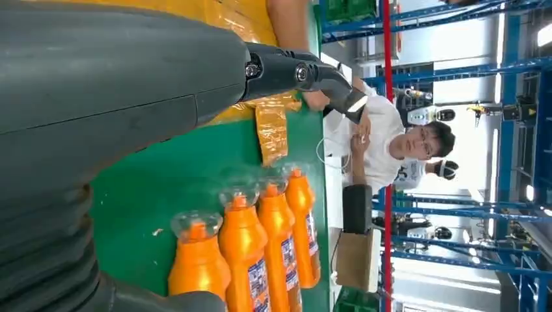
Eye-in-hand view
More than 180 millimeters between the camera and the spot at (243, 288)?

Yes

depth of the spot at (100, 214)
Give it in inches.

Around 10.7 inches

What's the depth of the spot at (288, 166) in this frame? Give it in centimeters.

Around 66.5 centimeters

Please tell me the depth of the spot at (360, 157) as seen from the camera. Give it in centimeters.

Around 136.1 centimeters

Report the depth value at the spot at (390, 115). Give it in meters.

Around 1.389 meters

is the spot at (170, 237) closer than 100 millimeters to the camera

No

